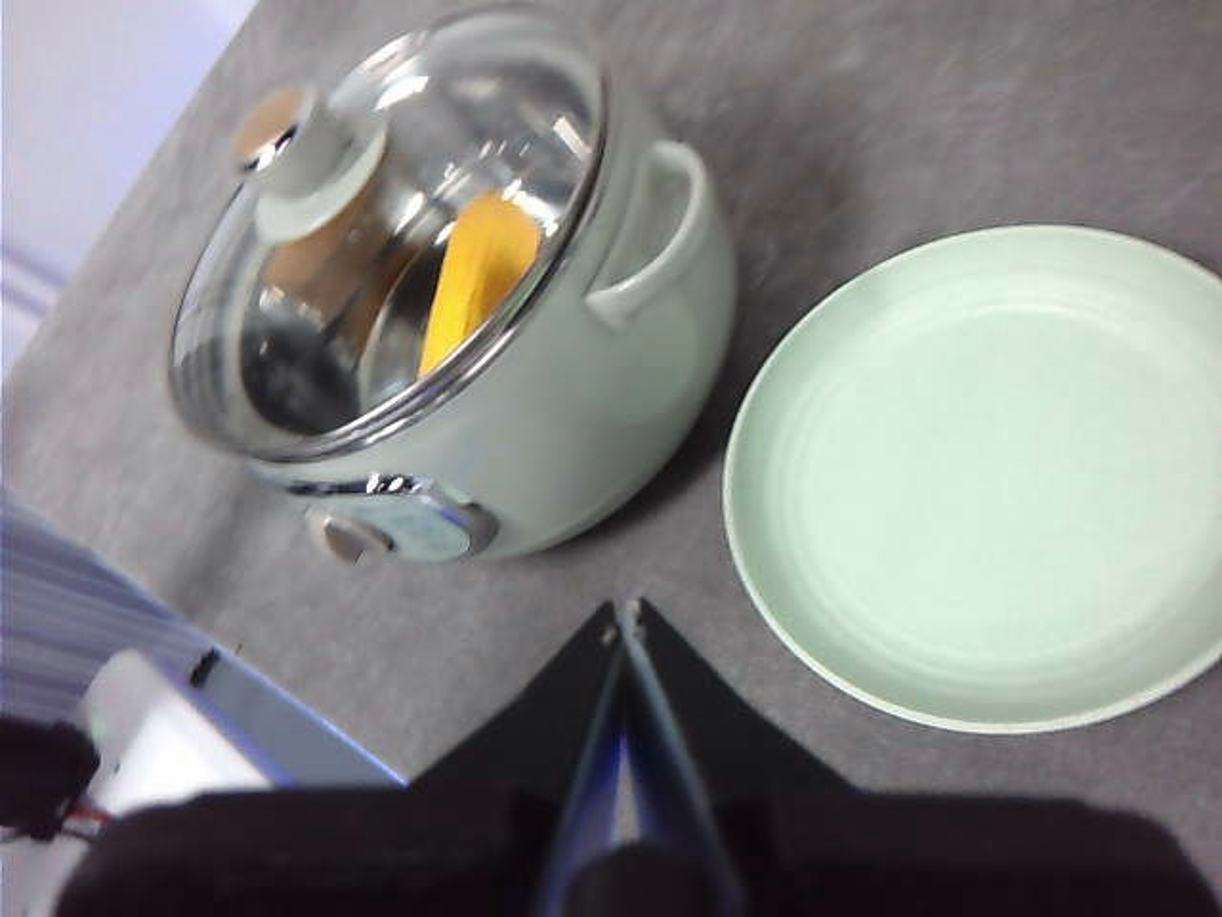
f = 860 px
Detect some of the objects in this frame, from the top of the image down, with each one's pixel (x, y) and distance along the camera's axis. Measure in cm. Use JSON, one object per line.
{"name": "glass pot lid", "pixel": [382, 239], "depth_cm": 48.4}
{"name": "yellow object", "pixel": [493, 243], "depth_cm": 42.2}
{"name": "light green electric pot", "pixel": [600, 362], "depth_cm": 33.4}
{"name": "light green plate", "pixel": [976, 488], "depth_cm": 33.5}

